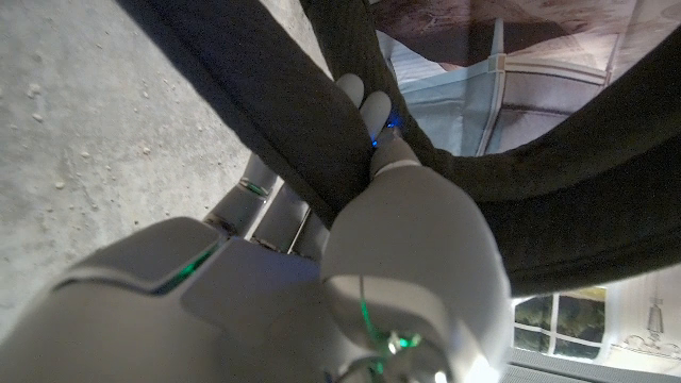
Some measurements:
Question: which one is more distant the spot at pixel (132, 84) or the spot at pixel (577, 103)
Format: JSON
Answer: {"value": "spot at pixel (577, 103)"}

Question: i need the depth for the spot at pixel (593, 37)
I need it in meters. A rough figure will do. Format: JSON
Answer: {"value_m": 0.38}

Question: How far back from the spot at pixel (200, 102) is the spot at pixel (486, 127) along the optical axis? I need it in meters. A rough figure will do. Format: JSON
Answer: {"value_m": 0.13}

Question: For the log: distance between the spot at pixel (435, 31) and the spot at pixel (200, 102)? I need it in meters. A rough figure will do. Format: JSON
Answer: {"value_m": 0.46}

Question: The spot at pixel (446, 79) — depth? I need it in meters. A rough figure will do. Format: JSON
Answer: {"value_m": 0.50}

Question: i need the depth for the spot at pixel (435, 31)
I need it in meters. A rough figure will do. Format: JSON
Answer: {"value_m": 0.48}

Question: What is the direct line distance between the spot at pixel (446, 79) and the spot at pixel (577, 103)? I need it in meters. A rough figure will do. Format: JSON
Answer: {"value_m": 0.23}

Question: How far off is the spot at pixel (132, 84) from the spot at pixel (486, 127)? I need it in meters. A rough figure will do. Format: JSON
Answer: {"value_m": 0.56}

